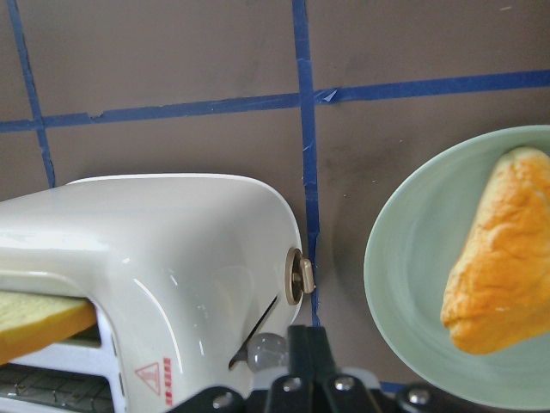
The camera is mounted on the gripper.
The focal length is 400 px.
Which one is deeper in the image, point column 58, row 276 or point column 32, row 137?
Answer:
point column 32, row 137
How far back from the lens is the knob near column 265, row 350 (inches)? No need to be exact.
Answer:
~7 inches
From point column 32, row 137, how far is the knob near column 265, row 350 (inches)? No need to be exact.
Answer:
~12 inches
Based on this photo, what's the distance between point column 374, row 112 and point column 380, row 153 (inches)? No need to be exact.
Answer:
~1 inch
